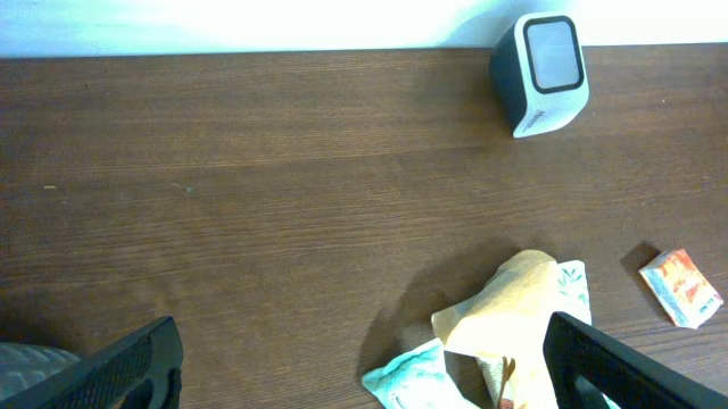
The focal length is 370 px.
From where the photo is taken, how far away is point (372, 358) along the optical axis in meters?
0.360

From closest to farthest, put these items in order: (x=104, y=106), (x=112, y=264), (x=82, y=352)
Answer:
(x=82, y=352)
(x=112, y=264)
(x=104, y=106)

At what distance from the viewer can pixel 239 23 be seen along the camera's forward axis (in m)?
0.404

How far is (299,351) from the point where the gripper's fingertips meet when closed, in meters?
0.283

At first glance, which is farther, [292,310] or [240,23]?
[240,23]

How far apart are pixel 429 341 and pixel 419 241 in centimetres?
10.4

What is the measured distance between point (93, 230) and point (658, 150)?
2.284 feet

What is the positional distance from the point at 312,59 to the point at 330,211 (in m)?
0.198

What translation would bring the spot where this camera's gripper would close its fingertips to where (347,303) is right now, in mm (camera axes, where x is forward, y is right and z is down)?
(277, -17, 65)

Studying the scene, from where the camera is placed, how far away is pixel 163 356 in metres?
0.088

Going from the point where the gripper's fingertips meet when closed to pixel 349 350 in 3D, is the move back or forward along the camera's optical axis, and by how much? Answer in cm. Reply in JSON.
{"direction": "forward", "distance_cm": 26.3}

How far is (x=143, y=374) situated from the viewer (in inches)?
3.16

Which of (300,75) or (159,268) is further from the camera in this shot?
(300,75)

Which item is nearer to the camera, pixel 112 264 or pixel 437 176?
pixel 112 264

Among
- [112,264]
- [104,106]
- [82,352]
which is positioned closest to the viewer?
[82,352]

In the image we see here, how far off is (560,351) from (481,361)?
0.308 meters

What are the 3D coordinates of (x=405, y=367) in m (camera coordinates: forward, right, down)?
(0.331, 0.036, 0.146)

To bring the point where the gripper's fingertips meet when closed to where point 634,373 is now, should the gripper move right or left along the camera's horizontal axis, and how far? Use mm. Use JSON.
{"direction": "right", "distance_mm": 50}

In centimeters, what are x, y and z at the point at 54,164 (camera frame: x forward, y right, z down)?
(36.5, -31.1, -4.1)

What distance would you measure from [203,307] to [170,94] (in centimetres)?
23.7

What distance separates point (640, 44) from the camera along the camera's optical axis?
57.3cm

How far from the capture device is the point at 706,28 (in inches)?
22.11

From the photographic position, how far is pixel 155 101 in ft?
1.326

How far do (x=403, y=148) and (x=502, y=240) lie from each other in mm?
157

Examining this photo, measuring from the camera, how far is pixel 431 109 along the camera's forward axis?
1.522 feet

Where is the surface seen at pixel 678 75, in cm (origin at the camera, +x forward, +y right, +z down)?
(56.5, 48.5, -20.1)

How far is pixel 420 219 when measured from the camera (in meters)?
0.415
